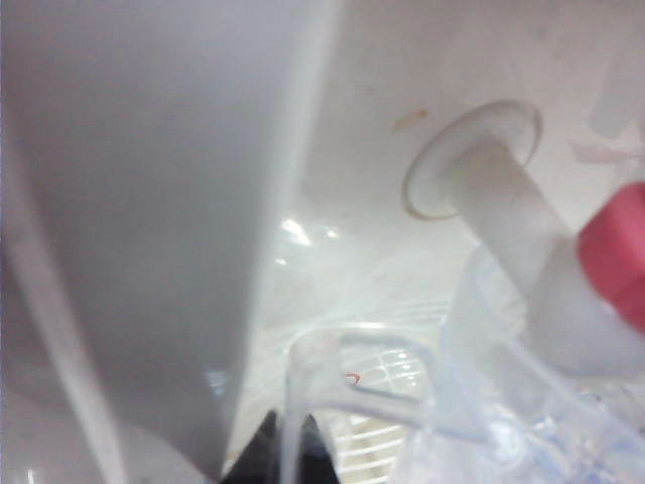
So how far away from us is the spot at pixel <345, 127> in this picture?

Roughly 8.1 centimeters.

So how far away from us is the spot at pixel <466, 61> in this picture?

Roughly 7.8 centimeters.

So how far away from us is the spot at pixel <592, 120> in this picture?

Roughly 10.4 centimeters.

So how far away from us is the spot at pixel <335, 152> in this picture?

Roughly 8.4 centimeters.

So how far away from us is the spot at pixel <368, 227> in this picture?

Roughly 10.5 centimeters.

